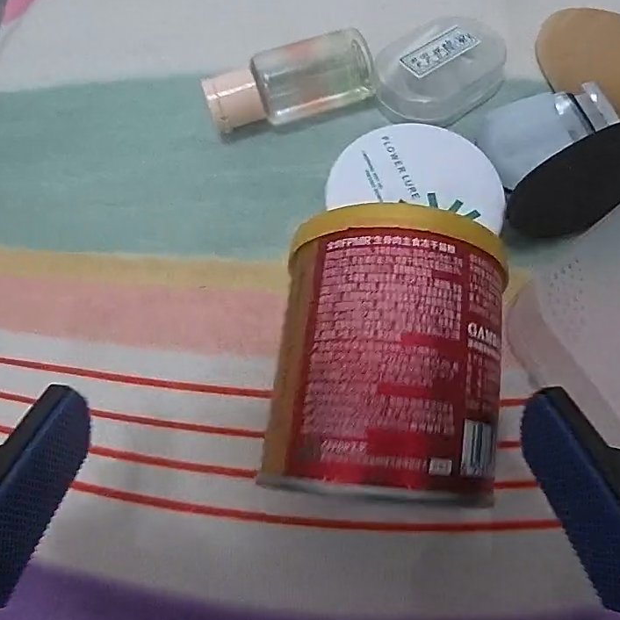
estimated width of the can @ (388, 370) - 49 millimeters.
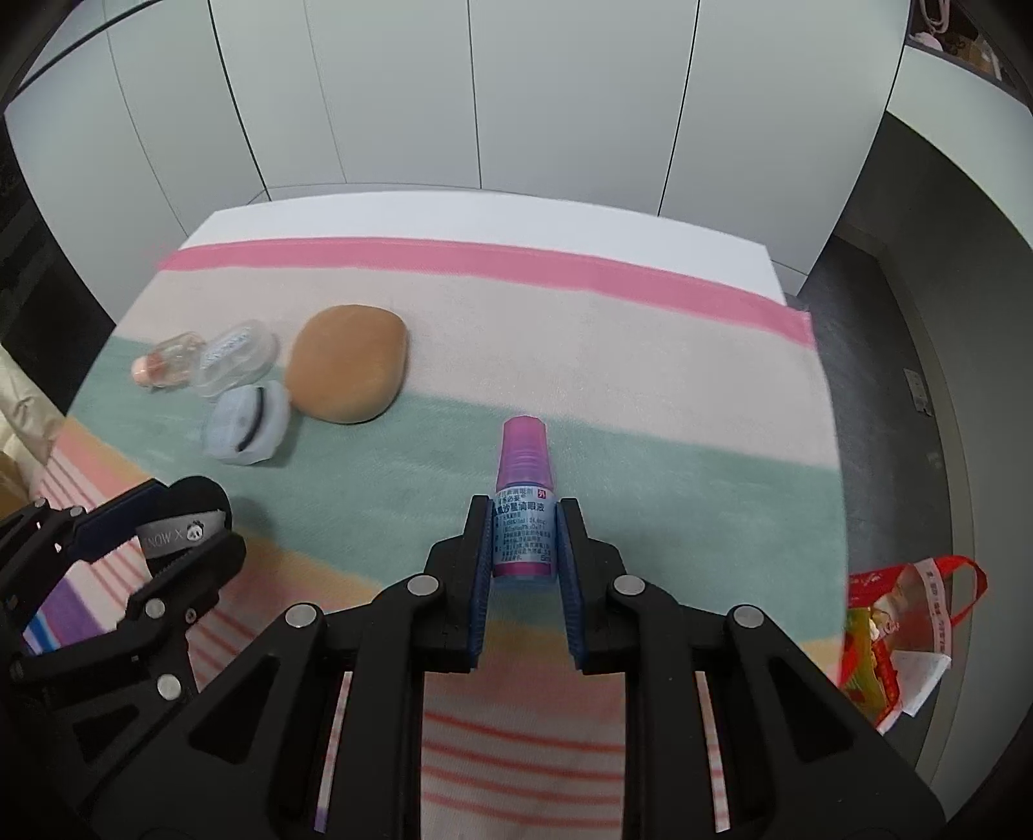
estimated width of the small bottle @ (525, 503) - 18 millimeters.
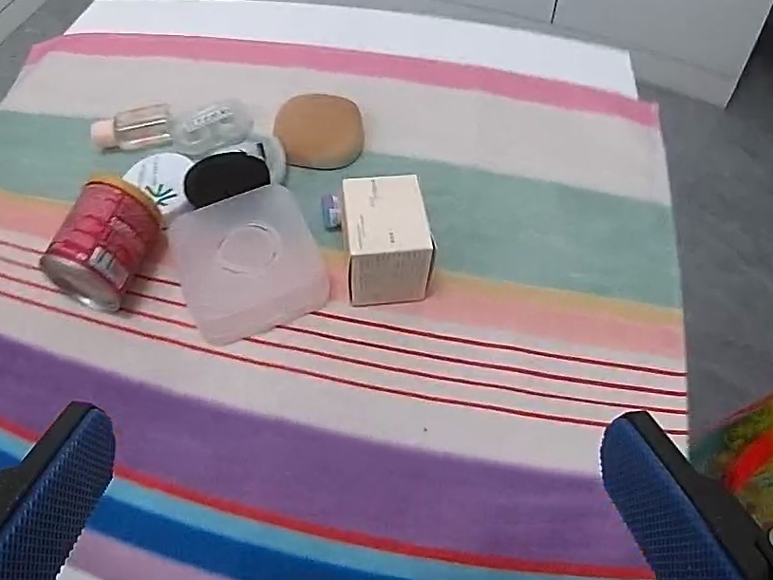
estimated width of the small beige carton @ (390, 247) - 43 millimeters.
